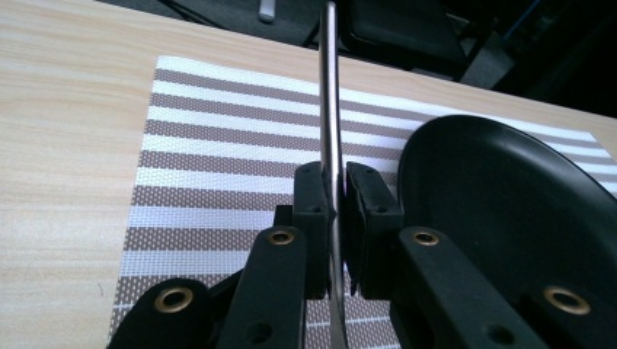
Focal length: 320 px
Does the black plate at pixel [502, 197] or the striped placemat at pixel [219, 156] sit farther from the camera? black plate
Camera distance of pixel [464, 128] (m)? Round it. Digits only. 0.24
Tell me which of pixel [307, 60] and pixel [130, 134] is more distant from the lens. pixel [307, 60]
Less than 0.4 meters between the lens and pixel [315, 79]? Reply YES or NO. YES
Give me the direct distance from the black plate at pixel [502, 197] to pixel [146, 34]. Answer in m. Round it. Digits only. 0.28
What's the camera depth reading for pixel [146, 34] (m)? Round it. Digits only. 0.22
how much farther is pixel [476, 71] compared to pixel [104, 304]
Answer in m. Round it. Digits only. 1.67
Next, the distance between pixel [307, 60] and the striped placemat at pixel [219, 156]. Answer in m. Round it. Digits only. 0.13
